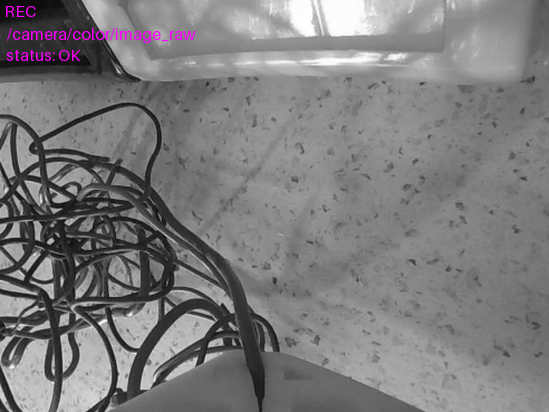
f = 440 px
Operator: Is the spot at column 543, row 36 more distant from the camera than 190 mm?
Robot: No.
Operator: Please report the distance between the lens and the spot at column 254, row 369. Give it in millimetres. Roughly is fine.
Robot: It's about 80 mm away.
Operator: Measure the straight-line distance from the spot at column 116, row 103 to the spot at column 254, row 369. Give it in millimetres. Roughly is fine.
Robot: It comes to 160 mm.
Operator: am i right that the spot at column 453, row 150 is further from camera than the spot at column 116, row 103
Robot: No.
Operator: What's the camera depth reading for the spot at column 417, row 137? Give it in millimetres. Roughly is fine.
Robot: It's 129 mm away.
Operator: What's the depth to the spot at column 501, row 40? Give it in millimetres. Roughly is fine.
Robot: Maybe 86 mm.
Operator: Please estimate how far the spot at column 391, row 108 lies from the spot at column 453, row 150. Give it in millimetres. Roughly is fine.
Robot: My estimate is 22 mm.
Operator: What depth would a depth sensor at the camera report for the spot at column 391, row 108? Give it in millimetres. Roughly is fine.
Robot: 133 mm.
